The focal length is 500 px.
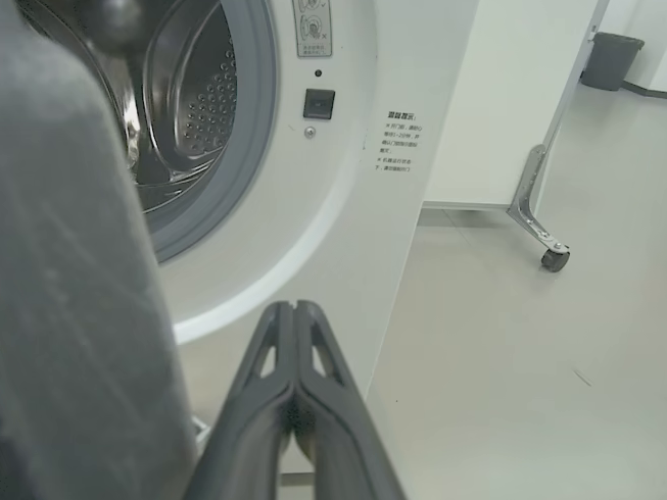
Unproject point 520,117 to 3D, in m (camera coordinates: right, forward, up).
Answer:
(0.413, 1.148, 0.294)

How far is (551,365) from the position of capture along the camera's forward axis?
0.890 meters

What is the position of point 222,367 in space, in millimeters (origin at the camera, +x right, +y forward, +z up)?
(-105, 468, -112)

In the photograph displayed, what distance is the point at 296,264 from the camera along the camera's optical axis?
419 millimetres

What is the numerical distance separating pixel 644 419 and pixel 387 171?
2.289 ft

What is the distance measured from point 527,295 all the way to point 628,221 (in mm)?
602

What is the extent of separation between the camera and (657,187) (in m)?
1.755

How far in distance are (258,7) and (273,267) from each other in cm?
20.4

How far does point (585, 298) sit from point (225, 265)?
2.995 ft

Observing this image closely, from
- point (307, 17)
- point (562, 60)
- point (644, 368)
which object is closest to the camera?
point (307, 17)

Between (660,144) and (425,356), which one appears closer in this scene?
(425,356)

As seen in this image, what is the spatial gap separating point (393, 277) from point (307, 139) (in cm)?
14.5

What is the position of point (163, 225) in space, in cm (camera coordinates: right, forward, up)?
(-13.8, 39.7, 2.0)

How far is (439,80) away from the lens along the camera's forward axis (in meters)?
0.350

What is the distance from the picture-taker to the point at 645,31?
3137mm

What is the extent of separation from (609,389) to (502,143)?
57.0cm

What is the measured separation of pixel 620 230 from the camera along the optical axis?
55.46 inches

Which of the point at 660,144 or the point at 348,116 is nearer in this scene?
the point at 348,116

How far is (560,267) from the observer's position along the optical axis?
3.850 feet

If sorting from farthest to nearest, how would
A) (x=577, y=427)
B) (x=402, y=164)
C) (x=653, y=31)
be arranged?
(x=653, y=31) > (x=577, y=427) > (x=402, y=164)

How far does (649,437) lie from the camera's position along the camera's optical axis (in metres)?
0.789

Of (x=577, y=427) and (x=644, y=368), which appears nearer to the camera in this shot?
(x=577, y=427)

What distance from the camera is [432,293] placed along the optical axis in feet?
3.363
